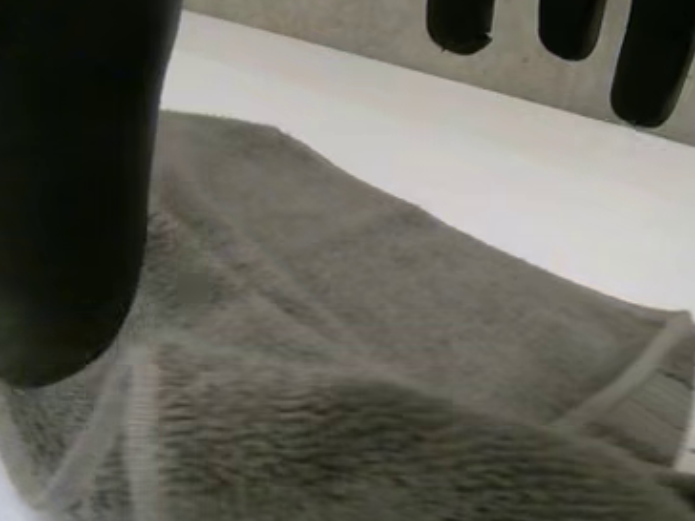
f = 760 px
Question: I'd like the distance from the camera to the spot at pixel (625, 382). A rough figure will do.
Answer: Maybe 34 centimetres.

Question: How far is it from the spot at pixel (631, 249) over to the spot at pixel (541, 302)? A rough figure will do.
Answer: About 10 centimetres, straight-line.

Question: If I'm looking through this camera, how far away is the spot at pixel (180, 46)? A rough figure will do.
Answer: Close to 81 centimetres.

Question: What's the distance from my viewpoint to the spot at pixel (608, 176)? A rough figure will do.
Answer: It's roughly 56 centimetres from the lens.

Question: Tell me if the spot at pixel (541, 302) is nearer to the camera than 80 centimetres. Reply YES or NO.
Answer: YES

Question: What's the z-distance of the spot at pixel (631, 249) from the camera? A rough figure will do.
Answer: Its depth is about 46 centimetres.

